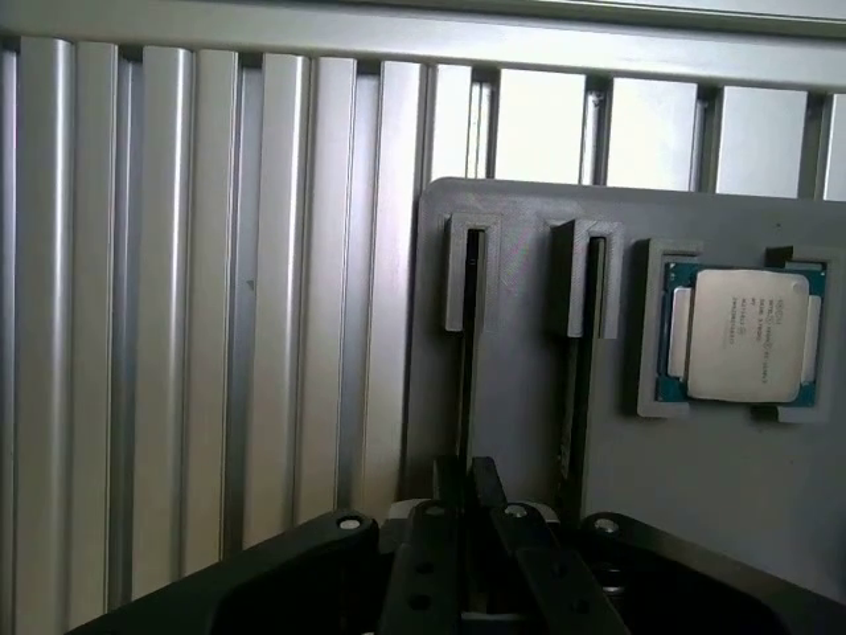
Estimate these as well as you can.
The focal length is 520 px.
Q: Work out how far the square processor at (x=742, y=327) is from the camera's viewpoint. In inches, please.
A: Depth: 6.5 in.
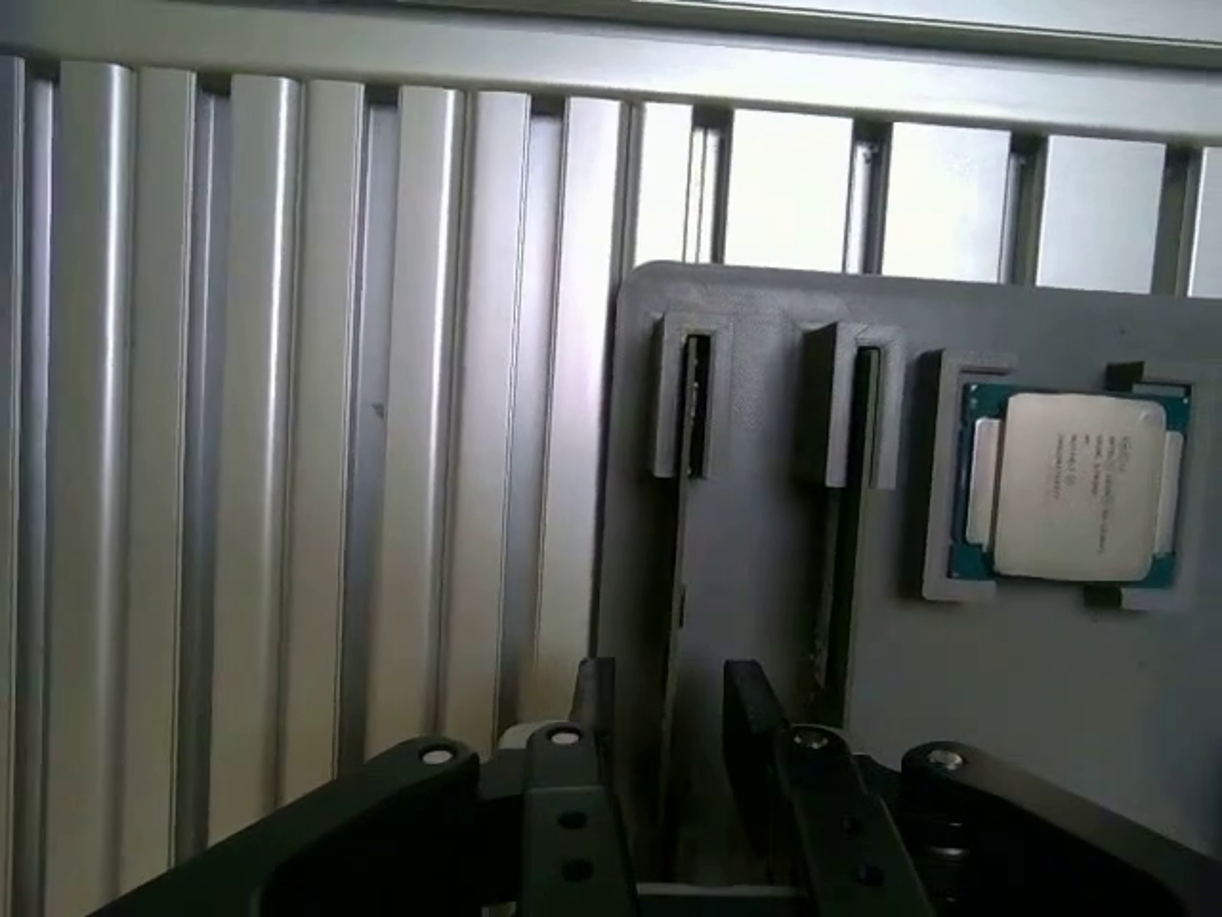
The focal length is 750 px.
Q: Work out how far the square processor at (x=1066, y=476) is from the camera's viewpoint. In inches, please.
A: Depth: 6.6 in.
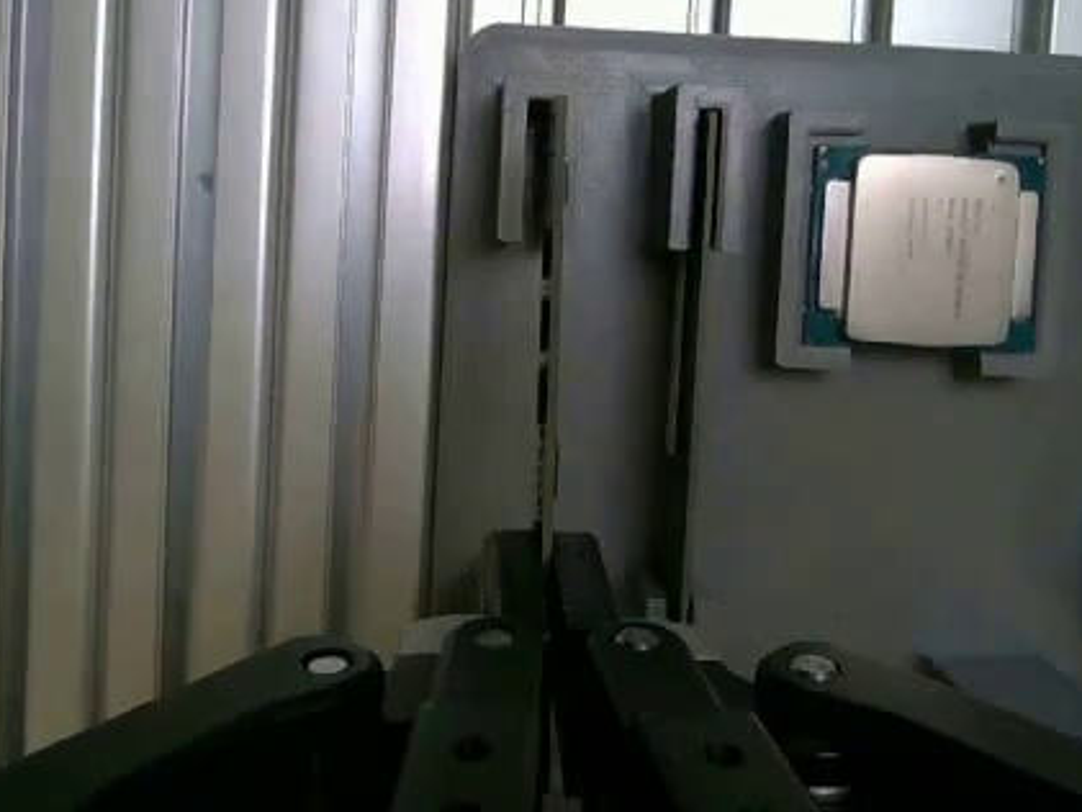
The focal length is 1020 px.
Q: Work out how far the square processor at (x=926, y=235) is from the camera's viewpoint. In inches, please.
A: Depth: 8.8 in.
